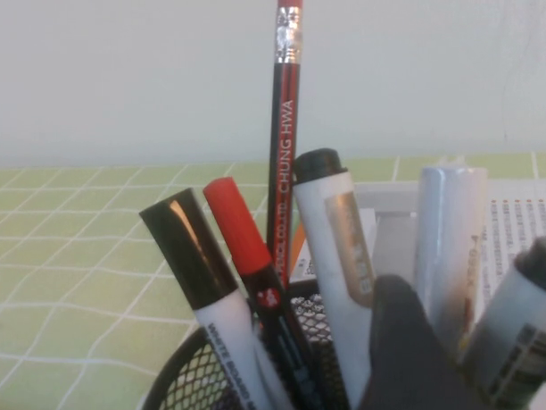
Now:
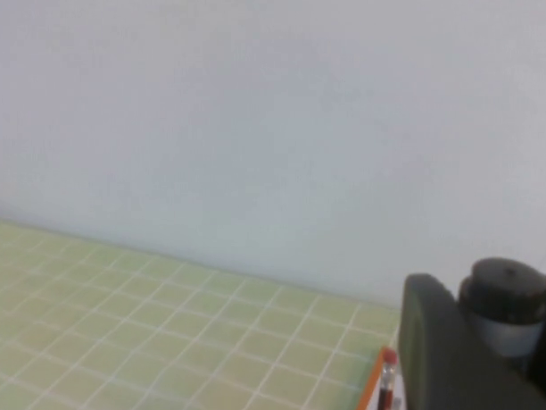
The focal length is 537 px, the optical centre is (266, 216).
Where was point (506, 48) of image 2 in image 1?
out of view
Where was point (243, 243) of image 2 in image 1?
[131, 121]
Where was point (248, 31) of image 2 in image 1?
out of view
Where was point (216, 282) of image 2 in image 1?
[105, 176]
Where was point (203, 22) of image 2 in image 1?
out of view
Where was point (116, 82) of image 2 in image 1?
out of view
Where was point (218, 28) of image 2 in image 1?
out of view
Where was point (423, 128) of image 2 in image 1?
out of view
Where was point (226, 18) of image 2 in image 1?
out of view
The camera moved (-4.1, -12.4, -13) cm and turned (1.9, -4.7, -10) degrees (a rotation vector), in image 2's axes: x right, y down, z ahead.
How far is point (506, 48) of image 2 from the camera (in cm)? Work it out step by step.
Match in image 1: out of view, so can't triangulate
Estimated depth ≈ 43.2 cm
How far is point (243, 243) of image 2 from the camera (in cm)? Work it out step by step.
Match in image 1: (131, 121)
Lens distortion: small
Without the rotation = (131, 121) rotated by (-1.9, 4.7, 10) degrees = (194, 123)
Shift in y = 123 - 243 = -120 px
Pixels from centre = 123 - 216 = -93 px
Depth = (focal length × move down - pixels from centre × move ahead) / shift = (537 × (-12.4) - (-93) × (-13)) / (-120) = (-6658.8 - 1209) / (-120) = -7867.8 / (-120) = 65.6 cm
